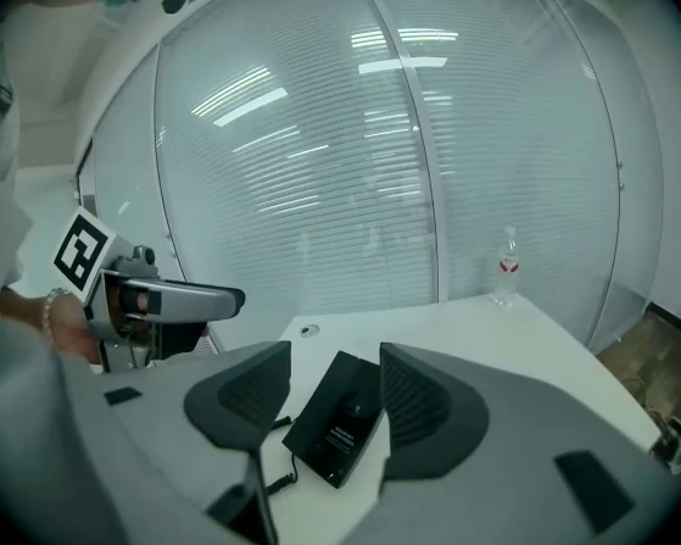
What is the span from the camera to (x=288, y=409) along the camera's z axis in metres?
0.347

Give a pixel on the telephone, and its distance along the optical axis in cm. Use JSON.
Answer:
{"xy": [342, 418], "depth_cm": 25.0}

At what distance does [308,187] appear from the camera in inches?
21.68

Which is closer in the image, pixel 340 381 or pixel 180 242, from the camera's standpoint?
pixel 340 381

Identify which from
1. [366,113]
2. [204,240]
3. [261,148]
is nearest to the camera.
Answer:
[366,113]

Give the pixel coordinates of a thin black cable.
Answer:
(277,479)

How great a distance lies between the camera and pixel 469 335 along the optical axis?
16.57 inches

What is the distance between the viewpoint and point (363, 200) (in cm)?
54.3

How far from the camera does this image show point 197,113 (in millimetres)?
481

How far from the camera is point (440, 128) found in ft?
1.352

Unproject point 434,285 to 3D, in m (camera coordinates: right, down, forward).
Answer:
(0.325, 0.050, 0.600)

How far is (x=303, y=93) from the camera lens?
0.433 m

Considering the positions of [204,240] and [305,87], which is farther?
[204,240]

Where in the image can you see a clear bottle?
(507,268)

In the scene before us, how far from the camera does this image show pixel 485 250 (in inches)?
20.45

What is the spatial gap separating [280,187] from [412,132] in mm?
455

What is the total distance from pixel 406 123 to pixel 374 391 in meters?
0.669

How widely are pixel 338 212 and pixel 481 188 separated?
468 millimetres

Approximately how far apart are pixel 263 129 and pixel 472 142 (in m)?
0.679

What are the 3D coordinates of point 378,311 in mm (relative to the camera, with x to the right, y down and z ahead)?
(128, 134, 618)
